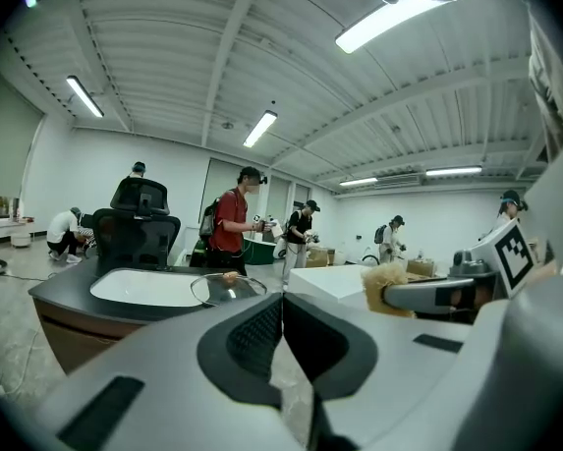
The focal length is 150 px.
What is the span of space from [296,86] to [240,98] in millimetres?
860

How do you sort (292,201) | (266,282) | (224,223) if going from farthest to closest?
(292,201)
(266,282)
(224,223)

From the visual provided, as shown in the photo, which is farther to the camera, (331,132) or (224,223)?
(331,132)

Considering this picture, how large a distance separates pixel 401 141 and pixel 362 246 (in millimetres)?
3224

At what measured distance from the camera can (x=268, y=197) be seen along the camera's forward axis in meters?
4.223

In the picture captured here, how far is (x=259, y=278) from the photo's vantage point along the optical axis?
268.1cm

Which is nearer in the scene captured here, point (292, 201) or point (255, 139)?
point (255, 139)

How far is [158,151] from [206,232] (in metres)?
3.011

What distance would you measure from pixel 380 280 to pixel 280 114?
2.685 metres

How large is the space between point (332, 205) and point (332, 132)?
334.7 cm

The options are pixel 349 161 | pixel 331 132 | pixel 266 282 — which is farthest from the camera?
pixel 349 161

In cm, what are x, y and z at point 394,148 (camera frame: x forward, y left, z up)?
(232.0, -226.3, 151.8)

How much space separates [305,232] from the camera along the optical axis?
234.4cm

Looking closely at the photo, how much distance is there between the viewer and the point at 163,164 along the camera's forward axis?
8.789 feet

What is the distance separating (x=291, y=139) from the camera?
275.4 cm

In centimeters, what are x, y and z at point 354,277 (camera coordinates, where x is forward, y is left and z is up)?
(152.1, -81.4, -59.0)

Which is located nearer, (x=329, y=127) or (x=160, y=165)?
(x=329, y=127)

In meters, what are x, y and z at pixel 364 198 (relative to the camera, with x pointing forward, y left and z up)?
(4.396, -2.682, 0.851)

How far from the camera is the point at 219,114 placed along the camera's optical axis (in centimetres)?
208.0

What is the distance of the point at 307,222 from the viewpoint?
7.822 feet

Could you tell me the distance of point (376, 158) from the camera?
286.5 cm

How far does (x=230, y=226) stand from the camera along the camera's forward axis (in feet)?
4.045

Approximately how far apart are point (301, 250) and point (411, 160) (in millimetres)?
2917
